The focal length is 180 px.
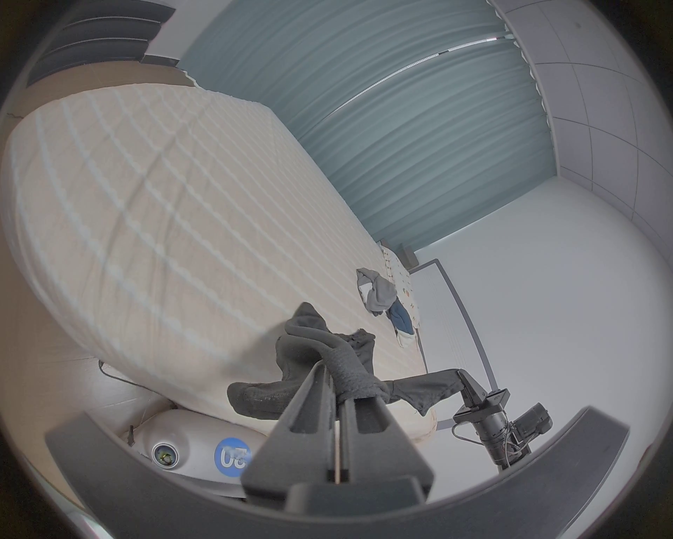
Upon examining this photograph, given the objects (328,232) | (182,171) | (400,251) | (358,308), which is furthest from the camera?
(400,251)

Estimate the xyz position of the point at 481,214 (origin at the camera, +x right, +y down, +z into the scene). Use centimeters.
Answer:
(166.2, -62.0, 167.0)

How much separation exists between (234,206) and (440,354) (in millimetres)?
1478

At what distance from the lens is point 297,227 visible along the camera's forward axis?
1.959ft

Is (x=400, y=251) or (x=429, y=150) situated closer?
(x=429, y=150)

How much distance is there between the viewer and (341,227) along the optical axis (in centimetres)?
101.6

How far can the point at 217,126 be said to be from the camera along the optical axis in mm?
440

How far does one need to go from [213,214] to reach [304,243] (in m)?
0.307

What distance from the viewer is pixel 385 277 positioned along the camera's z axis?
134.5 cm

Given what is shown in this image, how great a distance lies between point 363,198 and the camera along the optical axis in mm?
1695

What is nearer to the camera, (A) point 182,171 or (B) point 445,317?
(A) point 182,171

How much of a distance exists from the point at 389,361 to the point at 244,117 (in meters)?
1.298

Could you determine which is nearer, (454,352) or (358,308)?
(358,308)

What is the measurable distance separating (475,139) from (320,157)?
1.480 metres

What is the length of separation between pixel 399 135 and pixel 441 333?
5.481 feet

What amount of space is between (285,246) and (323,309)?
0.207 meters

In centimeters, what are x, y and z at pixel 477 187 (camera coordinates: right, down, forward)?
(146.9, -85.0, 148.6)

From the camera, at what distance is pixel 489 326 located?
1.028 metres

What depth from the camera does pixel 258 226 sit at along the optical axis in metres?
0.434

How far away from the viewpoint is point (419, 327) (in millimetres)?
1393

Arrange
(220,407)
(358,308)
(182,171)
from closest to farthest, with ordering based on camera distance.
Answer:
1. (220,407)
2. (182,171)
3. (358,308)

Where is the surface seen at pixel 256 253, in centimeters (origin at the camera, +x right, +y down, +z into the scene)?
(-17.9, -3.6, 39.3)

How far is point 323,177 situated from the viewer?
1.216m
